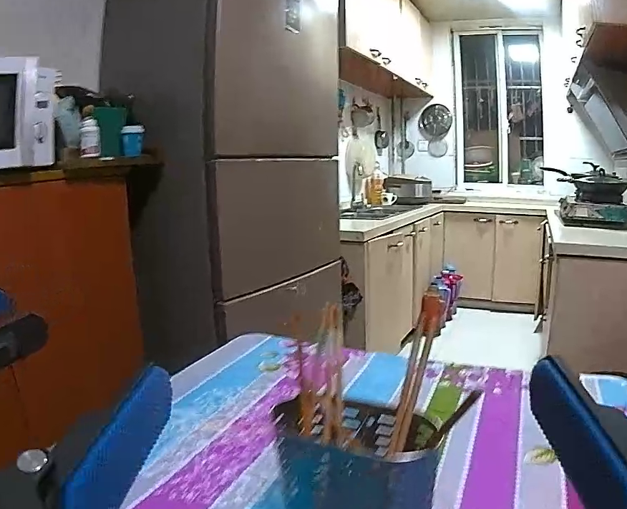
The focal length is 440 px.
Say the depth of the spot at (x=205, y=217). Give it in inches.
About 41.5 in.

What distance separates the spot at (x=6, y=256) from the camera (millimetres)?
About 789 mm.

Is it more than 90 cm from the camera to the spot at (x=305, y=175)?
Yes.

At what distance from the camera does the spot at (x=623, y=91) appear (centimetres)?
About 170.0 cm.

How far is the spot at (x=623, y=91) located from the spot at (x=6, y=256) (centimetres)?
About 254.1 cm.

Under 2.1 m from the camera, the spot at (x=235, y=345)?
Yes.

